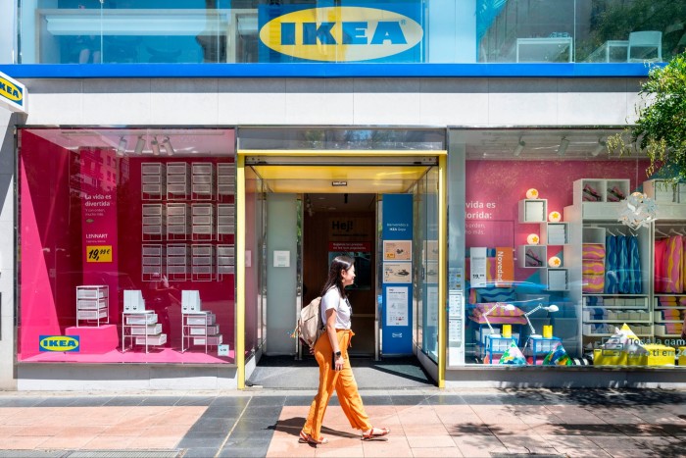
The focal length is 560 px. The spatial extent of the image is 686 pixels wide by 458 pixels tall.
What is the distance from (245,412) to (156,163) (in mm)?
3661

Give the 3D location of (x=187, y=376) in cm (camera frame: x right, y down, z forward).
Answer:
(-199, 189, 716)

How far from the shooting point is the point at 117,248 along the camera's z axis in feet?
26.0

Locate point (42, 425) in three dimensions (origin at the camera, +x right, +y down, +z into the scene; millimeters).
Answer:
(-3166, 2066, 5887)

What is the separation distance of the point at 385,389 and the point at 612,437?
2710 mm

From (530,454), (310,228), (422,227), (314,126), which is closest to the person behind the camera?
(530,454)

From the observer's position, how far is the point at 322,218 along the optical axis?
33.4ft

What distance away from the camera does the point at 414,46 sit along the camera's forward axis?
729 centimetres

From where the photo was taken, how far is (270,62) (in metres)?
7.23

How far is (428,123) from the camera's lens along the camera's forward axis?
7.21 m

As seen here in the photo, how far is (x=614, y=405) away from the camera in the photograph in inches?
256

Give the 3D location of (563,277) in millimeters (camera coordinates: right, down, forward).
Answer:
(3074, 668, 7770)

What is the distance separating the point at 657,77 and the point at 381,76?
3.18 meters

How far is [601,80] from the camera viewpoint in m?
7.23

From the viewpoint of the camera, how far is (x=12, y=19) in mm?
7227

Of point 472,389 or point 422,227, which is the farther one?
point 422,227

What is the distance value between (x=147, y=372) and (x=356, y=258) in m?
4.36

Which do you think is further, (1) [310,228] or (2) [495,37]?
(1) [310,228]

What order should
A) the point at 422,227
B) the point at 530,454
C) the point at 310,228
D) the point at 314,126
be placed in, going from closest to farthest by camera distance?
the point at 530,454, the point at 314,126, the point at 422,227, the point at 310,228

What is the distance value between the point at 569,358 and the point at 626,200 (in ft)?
7.55

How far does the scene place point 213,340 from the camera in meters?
7.48

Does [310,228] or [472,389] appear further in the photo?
[310,228]

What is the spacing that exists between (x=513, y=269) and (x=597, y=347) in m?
1.52
